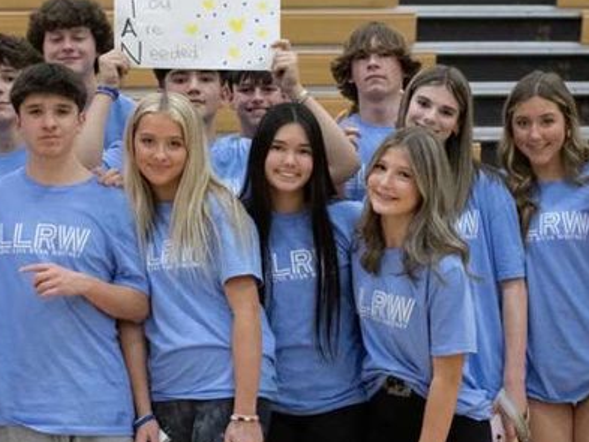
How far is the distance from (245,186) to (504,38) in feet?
16.5

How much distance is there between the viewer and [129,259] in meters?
3.43

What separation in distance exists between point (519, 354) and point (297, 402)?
0.54m

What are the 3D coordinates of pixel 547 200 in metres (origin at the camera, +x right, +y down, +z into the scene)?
(0.60, -0.05, 3.77)

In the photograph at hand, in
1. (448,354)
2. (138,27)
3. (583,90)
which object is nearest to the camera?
(448,354)

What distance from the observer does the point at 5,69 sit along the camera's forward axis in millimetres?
3769

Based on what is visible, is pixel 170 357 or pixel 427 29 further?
pixel 427 29

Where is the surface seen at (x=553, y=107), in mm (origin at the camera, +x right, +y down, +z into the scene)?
(603, -266, 3703)

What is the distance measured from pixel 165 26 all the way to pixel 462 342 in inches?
46.5

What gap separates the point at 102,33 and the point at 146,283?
93 centimetres

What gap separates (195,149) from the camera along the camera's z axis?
11.3ft

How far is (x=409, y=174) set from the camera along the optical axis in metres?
3.41

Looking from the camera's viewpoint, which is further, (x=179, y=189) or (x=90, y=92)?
(x=90, y=92)

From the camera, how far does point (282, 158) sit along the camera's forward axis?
136 inches

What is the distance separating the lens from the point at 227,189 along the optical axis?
346 cm

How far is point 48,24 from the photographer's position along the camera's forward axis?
4.00 m

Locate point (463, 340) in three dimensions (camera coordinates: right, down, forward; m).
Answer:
(0.36, 0.25, 3.34)

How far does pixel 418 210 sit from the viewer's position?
11.3 feet

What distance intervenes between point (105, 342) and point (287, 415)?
448 mm

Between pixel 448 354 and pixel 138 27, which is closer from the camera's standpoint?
pixel 448 354

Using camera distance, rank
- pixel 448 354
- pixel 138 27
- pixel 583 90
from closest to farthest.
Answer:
pixel 448 354 < pixel 138 27 < pixel 583 90

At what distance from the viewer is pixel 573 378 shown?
371 centimetres

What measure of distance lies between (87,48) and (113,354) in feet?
3.10
